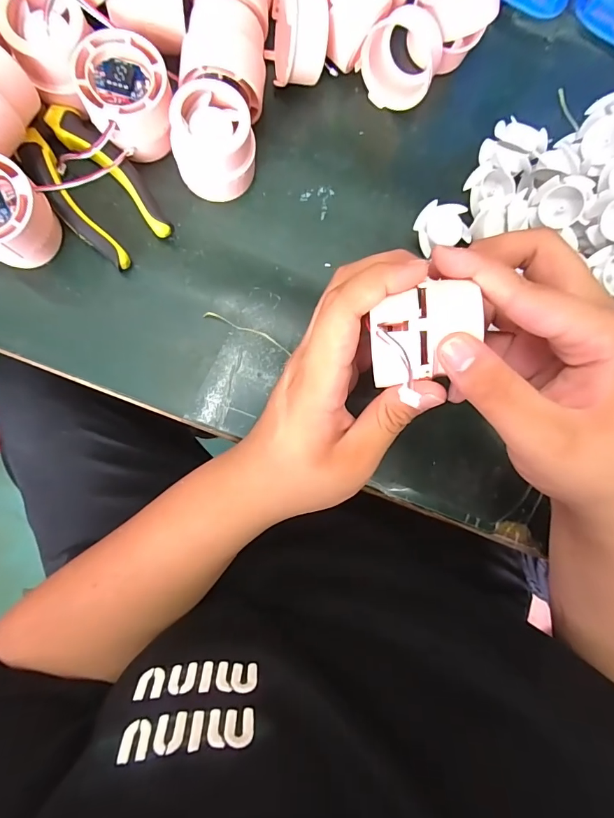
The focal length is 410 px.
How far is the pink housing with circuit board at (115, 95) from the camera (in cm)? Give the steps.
Opposite edges: (108, 28), (141, 163)
Real size ≈ 9.0 cm
Size in pixels = √((141 - 108)² + (163 - 28)²) = 139 px
Distance from the camera = focal length · real size / size in pixels = 410 · 9.0 / 139 = 26.5 cm
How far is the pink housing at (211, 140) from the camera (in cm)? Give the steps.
Opposite edges: (210, 78), (211, 202)
Real size ≈ 8.2 cm
Size in pixels = √((211 - 210)² + (202 - 78)²) = 124 px
Distance from the camera = focal length · real size / size in pixels = 410 · 8.2 / 124 = 27.1 cm
